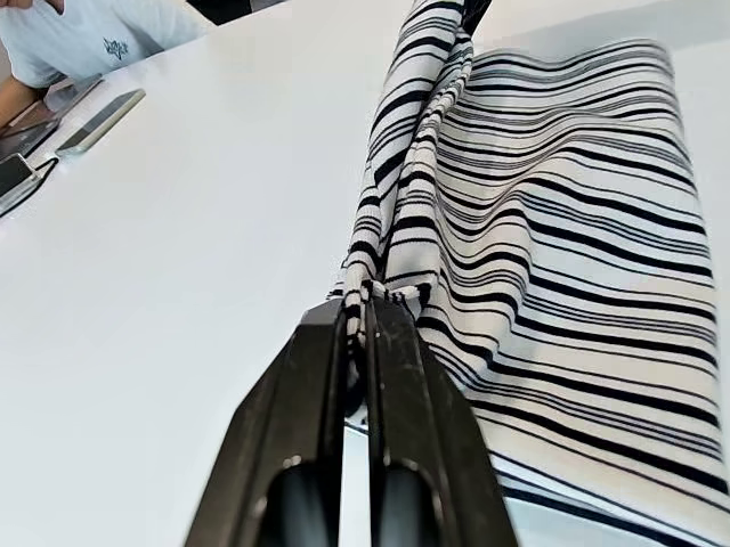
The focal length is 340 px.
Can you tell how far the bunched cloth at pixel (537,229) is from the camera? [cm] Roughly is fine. The bunched cloth at pixel (537,229) lies at roughly 15 cm from the camera.
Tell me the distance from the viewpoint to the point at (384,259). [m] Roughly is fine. From where the picture was taken, the point at (384,259) is about 0.11 m away.
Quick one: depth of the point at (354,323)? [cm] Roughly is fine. The estimated depth of the point at (354,323) from the camera is 9 cm.
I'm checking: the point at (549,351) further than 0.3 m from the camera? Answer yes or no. no
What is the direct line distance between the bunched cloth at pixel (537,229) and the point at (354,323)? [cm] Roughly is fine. The distance of the bunched cloth at pixel (537,229) from the point at (354,323) is about 11 cm.
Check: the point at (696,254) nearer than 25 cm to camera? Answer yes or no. yes
